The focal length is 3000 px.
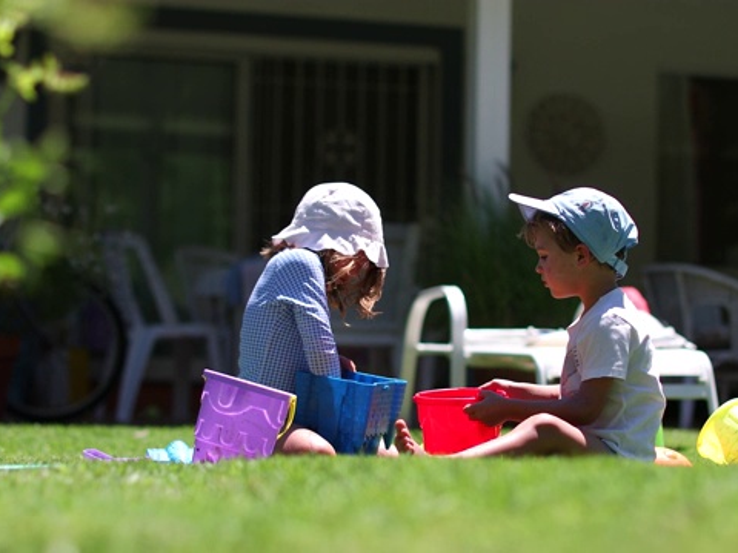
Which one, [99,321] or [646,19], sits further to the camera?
[646,19]

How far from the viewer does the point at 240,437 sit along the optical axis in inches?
285

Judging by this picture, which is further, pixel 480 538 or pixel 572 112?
pixel 572 112

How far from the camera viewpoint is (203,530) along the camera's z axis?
14.4 feet

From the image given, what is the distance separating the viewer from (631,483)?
16.7 feet

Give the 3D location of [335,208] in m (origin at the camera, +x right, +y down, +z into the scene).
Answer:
(-0.09, -0.18, 7.91)

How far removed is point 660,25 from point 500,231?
270 inches

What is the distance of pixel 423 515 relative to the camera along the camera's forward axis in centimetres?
449

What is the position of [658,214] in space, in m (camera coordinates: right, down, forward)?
(2.04, -0.44, 21.09)

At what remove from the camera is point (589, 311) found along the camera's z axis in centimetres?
745

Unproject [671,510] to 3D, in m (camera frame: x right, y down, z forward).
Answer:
(0.45, 0.35, 4.49)

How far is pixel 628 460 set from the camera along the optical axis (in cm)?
633

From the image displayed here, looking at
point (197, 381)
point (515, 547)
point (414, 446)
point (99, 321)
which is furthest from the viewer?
point (197, 381)

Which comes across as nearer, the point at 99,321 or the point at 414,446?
the point at 414,446

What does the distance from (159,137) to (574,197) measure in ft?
41.0

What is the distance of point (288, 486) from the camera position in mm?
5334

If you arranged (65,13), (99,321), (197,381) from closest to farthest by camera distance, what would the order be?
1. (65,13)
2. (99,321)
3. (197,381)

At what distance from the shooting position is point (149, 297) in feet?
61.6

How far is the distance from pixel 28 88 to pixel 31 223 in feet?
2.14

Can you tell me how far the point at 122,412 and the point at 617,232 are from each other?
7.41 metres

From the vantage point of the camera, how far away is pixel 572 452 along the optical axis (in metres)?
6.93

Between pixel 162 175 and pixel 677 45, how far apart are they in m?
3.87

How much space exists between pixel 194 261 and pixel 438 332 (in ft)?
12.2
